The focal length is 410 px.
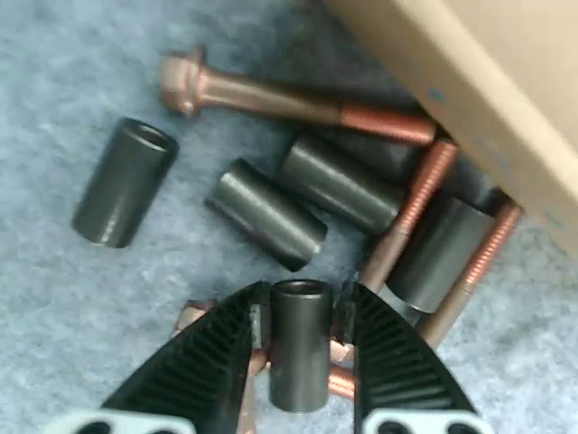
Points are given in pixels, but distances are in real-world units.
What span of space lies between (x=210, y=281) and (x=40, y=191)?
0.193 feet

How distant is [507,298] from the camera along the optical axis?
0.453 feet

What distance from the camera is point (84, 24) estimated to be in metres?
0.110

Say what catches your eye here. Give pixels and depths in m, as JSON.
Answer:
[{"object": "loose sleeve", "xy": [122, 181], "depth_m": 0.110}, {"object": "flange-headed bolt", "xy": [272, 95], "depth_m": 0.107}, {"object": "cardboard box", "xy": [470, 81], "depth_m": 0.067}, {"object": "held sleeve", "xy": [300, 357], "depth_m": 0.112}]

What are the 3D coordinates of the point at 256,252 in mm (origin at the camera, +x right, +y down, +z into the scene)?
(-14, 11, 132)

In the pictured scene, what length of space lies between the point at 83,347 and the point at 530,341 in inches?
6.18

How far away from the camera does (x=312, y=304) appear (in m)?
0.110

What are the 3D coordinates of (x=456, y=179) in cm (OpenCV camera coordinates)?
(4.8, -1.2, 12.5)

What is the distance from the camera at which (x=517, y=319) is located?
0.462 ft

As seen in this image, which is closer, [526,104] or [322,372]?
[526,104]

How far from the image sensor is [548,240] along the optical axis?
0.431 feet

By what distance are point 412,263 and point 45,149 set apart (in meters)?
0.114

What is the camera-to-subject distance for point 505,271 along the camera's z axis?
135 mm

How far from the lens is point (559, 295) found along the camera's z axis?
0.452ft

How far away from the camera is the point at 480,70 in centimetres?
6.6

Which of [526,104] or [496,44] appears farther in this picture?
[496,44]

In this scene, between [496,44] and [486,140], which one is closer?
[486,140]

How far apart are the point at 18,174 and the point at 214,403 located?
95 mm
